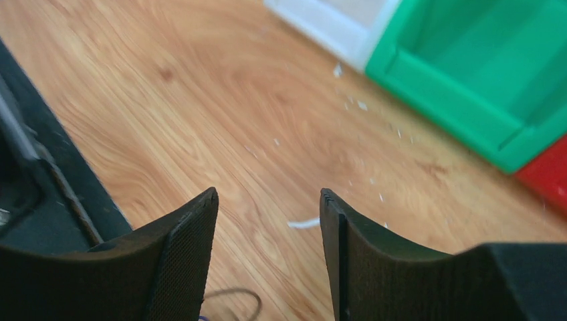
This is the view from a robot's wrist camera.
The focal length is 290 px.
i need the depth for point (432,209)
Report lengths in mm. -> 206mm.
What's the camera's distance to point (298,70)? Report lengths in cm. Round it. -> Point (298,70) sits about 27cm away.
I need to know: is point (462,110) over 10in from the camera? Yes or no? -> no
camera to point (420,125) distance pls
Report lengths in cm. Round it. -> Roughly 23cm from the viewpoint.
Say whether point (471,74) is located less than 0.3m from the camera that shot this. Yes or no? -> yes
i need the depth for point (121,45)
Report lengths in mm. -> About 326mm from the camera.
